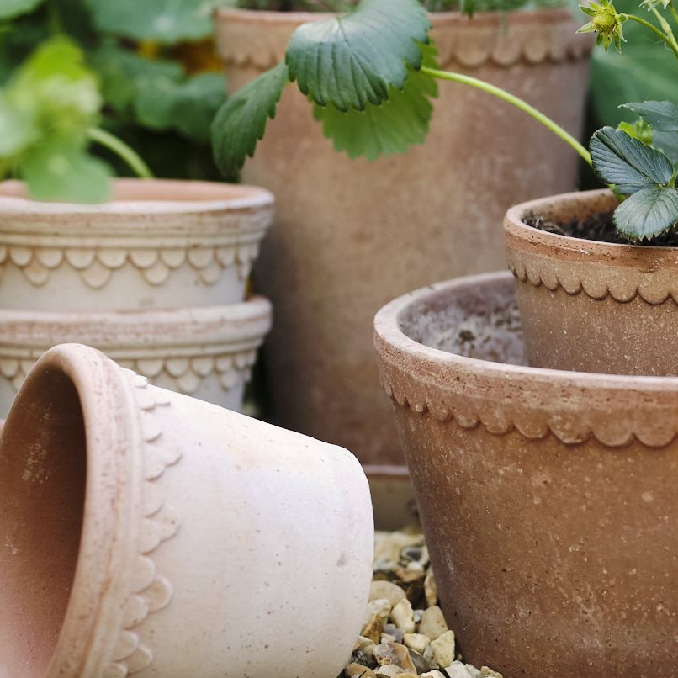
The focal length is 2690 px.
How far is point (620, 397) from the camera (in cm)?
84.2
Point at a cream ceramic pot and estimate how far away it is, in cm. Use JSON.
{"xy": [160, 551], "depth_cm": 84.5}
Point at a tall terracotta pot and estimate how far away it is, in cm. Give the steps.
Position in the image: (394, 212)
Opposite edges: (285, 422), (495, 14)
Size in the image = √((495 − 285)² + (422 − 14)²) = 459 px
Physical size ≈ 18.3 cm
Distance = focal length × physical size / size in the image = 2690 × 18.3 / 459 = 107.2 cm
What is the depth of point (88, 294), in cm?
101.7
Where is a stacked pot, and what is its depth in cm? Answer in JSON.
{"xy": [119, 285], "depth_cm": 101.7}
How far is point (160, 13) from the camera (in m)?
1.246
